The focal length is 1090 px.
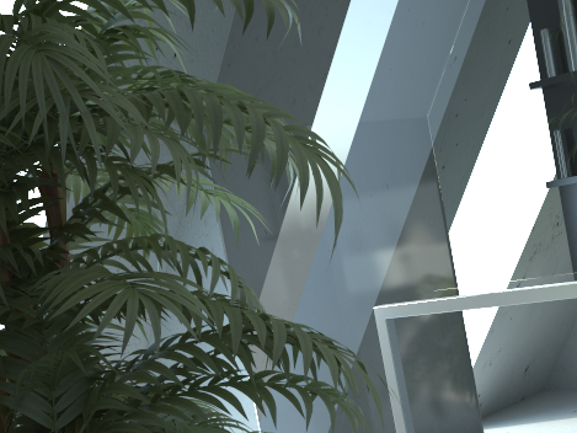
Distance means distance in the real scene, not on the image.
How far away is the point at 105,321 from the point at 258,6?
1.77 metres

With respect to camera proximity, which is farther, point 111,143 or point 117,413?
point 117,413

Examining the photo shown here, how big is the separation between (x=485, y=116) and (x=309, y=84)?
51 cm

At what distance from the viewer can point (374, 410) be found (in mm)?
2624

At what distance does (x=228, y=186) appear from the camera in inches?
114

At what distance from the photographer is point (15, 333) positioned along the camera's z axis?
1.41m

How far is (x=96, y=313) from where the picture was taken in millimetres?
1342

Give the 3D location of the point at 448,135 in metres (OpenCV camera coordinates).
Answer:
(0.35, -0.18, 2.39)

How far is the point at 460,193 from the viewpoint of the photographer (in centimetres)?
238

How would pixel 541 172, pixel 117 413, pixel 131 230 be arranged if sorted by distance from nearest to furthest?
pixel 117 413
pixel 131 230
pixel 541 172

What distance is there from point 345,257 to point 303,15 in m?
0.58

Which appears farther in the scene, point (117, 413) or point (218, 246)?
point (218, 246)

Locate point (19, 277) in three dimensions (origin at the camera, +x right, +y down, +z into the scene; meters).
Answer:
(-0.35, 0.08, 1.46)

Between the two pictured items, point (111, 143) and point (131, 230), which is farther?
point (131, 230)

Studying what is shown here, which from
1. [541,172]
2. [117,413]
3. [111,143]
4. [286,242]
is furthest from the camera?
[286,242]

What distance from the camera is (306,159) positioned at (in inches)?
49.1

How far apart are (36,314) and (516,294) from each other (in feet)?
3.49

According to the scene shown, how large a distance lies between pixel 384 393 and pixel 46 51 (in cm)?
164

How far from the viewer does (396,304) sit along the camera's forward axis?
238 cm

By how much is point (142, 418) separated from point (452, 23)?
1326 mm

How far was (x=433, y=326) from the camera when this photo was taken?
2471 millimetres

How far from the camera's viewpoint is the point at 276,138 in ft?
4.10

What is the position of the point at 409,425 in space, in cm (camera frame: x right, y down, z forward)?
(27, 47, 241)
